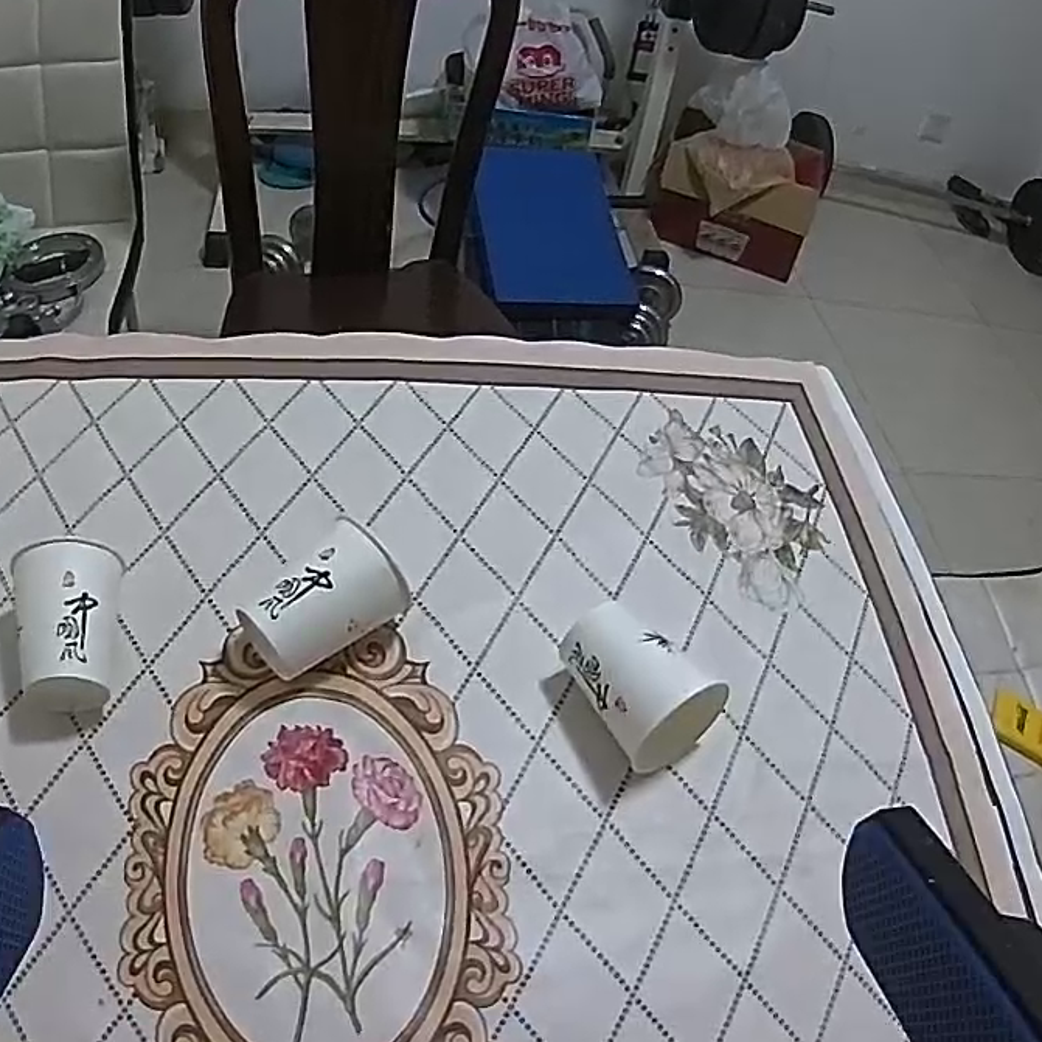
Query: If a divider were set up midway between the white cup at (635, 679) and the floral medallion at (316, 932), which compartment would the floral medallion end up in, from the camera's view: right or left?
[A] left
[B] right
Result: A
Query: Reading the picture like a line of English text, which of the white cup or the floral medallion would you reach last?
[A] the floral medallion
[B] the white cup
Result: B
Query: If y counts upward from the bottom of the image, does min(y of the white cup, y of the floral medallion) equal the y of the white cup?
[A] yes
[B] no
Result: B
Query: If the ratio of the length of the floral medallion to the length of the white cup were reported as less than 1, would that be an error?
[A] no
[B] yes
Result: B
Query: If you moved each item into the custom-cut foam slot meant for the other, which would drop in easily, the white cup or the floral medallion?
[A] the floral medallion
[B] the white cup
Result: B
